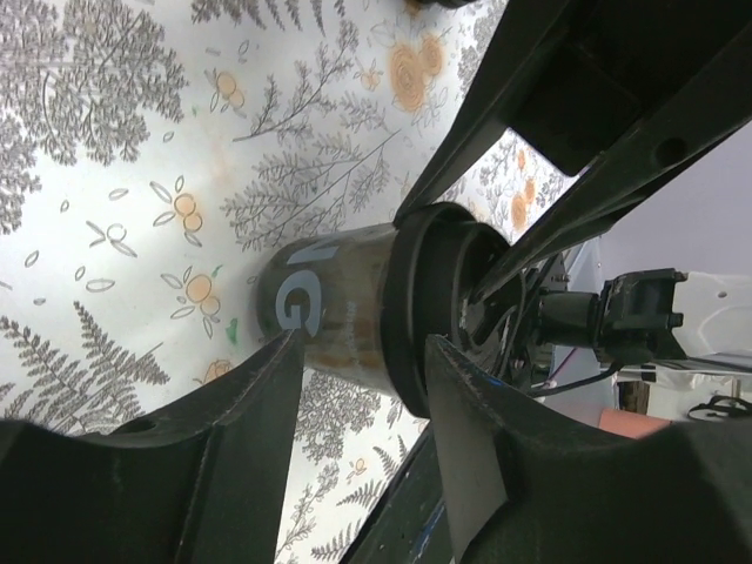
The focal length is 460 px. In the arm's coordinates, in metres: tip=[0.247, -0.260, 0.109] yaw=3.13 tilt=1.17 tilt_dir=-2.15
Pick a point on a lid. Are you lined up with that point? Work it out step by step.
Lid: at (444, 252)
Going straight down, the gripper lands at: (202, 327)
Gap right in the picture: about 0.029 m
Gap up in the picture: about 0.030 m
Picture right, in the arm's axes = (cos(yaw), sin(yaw)) = (cos(3.13), sin(3.13)) = (-1.000, 0.012)
Picture up, in the arm's axes = (-sin(yaw), cos(yaw)) = (-0.012, -1.000)
Move = gap right * picture right + gap up * picture up = 0.029 * (-1.000, 0.012) + 0.030 * (-0.012, -1.000) = (-0.029, -0.030) m
Target = tip + move = (0.247, -0.260) + (-0.029, -0.030) = (0.218, -0.290) m
Length of the move = sqrt((-0.029)^2 + (-0.030)^2) = 0.042 m
Lined up (within 0.02 m)? 0.042 >= 0.02, so no
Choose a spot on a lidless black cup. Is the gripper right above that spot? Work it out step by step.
Lidless black cup: at (369, 290)
Going straight down, the gripper lands at: (202, 327)
Gap right in the picture: about 0.017 m
Gap up in the picture: about 0.016 m
Picture right, in the arm's axes = (cos(yaw), sin(yaw)) = (cos(3.13), sin(3.13)) = (-1.000, 0.012)
Picture up, in the arm's axes = (-sin(yaw), cos(yaw)) = (-0.012, -1.000)
Move = gap right * picture right + gap up * picture up = 0.017 * (-1.000, 0.012) + 0.016 * (-0.012, -1.000) = (-0.017, -0.016) m
Target = tip + move = (0.247, -0.260) + (-0.017, -0.016) = (0.230, -0.276) m
Length of the move = sqrt((-0.017)^2 + (-0.016)^2) = 0.023 m
Lined up (within 0.02 m)? 0.023 >= 0.02, so no
